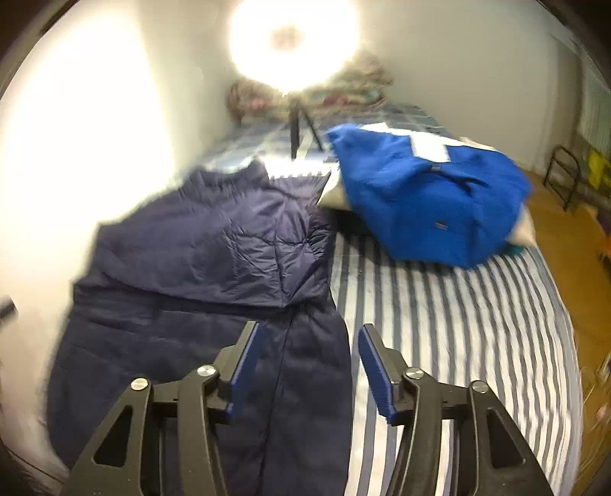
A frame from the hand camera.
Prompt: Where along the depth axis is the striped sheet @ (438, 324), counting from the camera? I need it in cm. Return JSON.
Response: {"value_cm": 23.4}

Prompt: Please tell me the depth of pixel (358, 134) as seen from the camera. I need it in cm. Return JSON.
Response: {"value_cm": 33.4}

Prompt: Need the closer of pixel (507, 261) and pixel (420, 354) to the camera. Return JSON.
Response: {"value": "pixel (420, 354)"}

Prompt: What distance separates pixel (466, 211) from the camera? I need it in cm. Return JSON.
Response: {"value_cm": 23.4}

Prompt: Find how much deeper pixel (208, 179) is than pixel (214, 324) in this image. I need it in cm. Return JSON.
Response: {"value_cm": 26.6}

